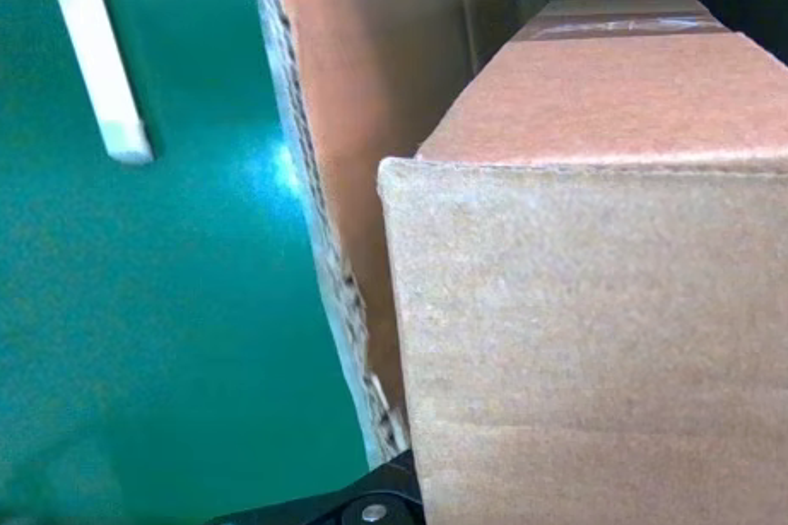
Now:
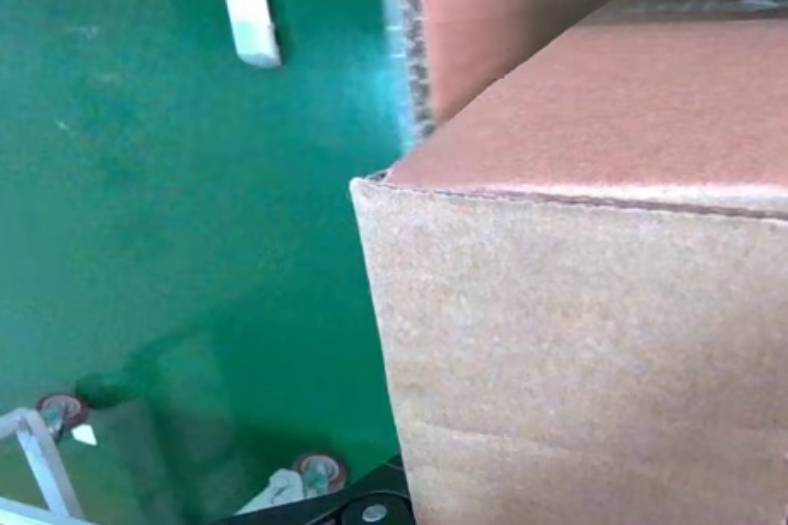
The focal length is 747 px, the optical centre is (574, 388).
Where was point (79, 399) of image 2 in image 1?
out of view
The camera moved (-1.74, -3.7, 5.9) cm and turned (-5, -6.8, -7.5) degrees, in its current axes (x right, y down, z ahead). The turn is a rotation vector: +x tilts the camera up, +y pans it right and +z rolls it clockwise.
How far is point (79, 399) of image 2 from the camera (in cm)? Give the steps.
In image 1: out of view, so can't triangulate
Depth by eye ≈ 170.0 cm
